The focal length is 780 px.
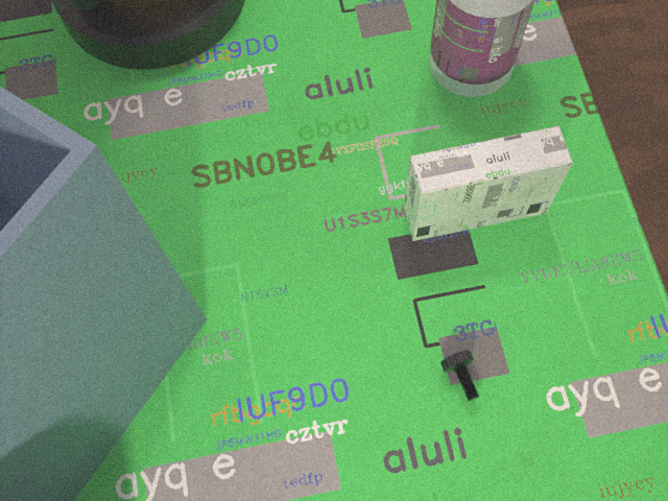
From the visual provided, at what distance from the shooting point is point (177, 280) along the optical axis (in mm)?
413

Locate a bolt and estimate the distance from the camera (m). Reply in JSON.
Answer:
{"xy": [461, 372], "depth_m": 0.456}

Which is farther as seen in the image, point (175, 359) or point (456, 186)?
point (175, 359)

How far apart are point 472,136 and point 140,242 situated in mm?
265

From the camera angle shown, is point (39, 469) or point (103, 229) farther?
point (39, 469)

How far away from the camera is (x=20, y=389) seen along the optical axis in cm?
32.7

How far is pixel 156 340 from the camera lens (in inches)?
16.94

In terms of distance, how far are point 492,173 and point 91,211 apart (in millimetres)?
232

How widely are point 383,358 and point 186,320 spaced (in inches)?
4.76

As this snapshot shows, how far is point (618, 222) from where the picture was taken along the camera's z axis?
50.2 cm

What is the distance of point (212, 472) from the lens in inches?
17.79

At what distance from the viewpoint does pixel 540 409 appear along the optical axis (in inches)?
18.09

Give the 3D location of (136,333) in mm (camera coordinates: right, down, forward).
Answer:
(-102, 43, 401)

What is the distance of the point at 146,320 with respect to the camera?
40.5cm

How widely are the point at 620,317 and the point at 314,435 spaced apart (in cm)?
20.1

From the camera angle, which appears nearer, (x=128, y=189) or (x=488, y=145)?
(x=488, y=145)

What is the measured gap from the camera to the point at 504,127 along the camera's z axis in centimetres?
53.1

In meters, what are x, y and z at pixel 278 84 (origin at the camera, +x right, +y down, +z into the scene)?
(-0.040, -0.118, 0.550)

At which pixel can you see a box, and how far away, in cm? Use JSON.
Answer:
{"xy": [484, 183], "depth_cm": 44.1}
